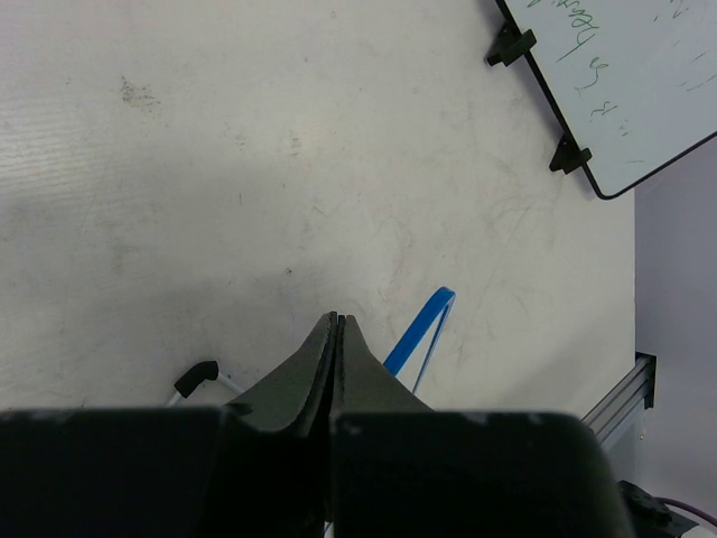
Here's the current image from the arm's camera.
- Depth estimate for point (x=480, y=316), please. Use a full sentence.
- Relative to the camera, point (x=480, y=316) sits at a depth of 0.424 m.
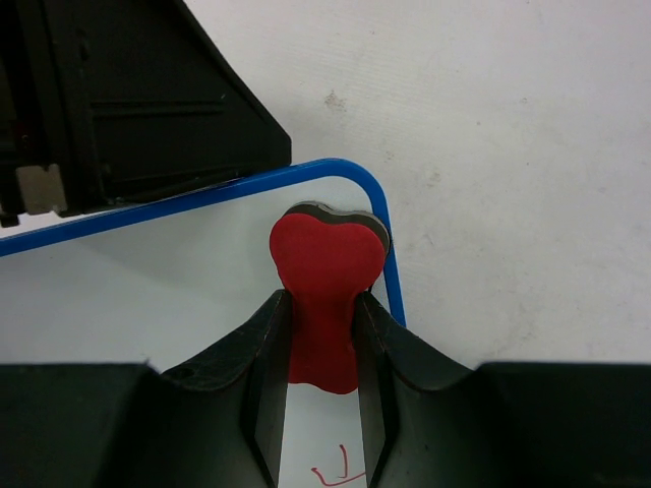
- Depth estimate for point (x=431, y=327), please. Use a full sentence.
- Relative to the camera, point (x=431, y=327) sits at a depth of 0.273 m.
